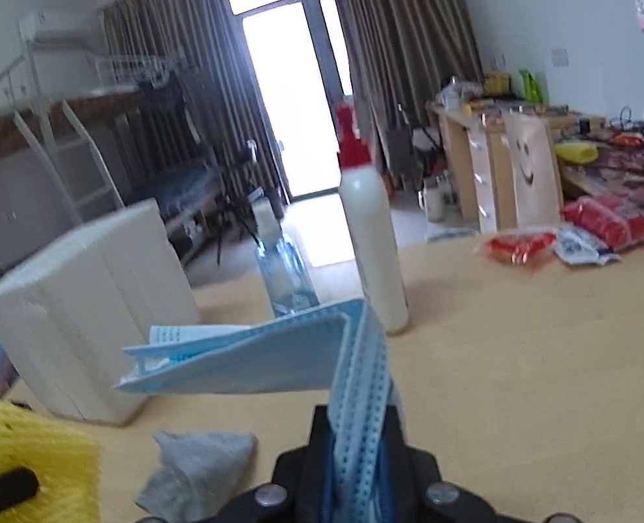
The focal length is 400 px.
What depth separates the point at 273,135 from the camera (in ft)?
12.15

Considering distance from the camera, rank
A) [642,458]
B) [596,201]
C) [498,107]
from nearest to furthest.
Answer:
[642,458]
[596,201]
[498,107]

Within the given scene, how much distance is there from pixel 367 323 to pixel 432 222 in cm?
264.0

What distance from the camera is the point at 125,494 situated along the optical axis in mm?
248

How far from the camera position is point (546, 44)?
64.53 inches

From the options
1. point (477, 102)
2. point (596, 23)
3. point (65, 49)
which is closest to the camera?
point (596, 23)

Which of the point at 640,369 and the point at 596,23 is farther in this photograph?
the point at 596,23

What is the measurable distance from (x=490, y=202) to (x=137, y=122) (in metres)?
3.52

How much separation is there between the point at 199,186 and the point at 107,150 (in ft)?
3.78

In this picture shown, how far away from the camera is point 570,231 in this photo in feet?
1.33

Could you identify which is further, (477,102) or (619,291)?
(477,102)

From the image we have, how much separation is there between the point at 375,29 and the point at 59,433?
3.62m

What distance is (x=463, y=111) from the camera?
2.10 meters

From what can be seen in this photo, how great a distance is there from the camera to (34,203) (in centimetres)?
246.7

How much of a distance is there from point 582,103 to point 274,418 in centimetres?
189.7

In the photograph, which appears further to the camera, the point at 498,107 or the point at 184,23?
the point at 184,23

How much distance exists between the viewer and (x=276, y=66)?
11.429 ft

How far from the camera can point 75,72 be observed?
292.0cm

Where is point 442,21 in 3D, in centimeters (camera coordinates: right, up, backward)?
(98.2, 213.7, -292.3)

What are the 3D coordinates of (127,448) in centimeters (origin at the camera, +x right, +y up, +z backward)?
(-17.8, -15.9, -29.8)

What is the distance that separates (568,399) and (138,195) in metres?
3.67

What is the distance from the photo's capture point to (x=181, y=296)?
432 mm

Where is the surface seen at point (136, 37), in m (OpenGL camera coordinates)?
(-1.886, 2.304, -3.257)
